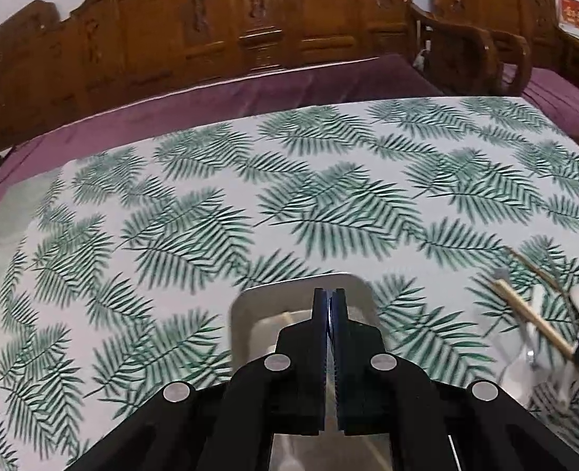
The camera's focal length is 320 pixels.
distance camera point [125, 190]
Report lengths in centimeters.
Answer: 50.9 cm
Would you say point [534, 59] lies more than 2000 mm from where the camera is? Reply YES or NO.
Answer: NO
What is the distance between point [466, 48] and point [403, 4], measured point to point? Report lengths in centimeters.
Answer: 48.5 cm
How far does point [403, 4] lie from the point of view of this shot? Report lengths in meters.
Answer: 0.960 m
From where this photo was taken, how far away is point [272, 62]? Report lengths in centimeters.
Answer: 109.3 cm
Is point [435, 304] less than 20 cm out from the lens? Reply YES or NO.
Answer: NO
